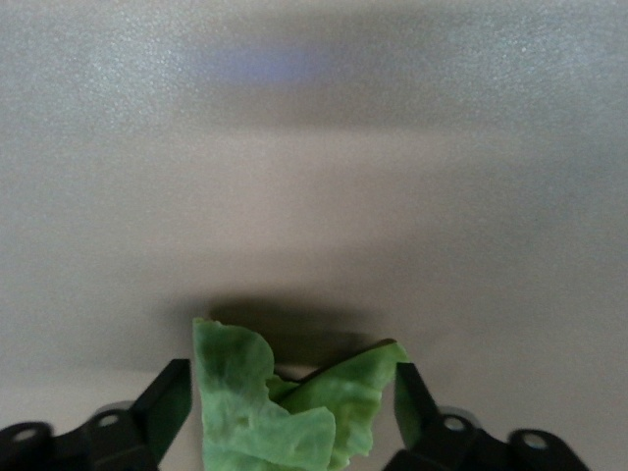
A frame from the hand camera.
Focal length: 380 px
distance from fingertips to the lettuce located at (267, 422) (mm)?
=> 25
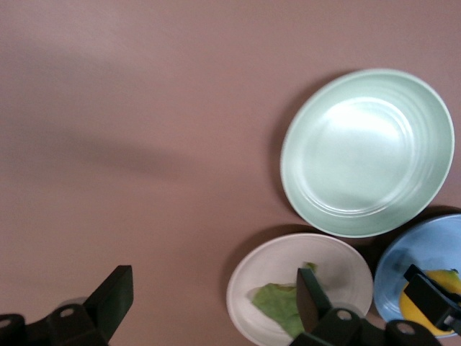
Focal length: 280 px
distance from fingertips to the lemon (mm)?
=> 313
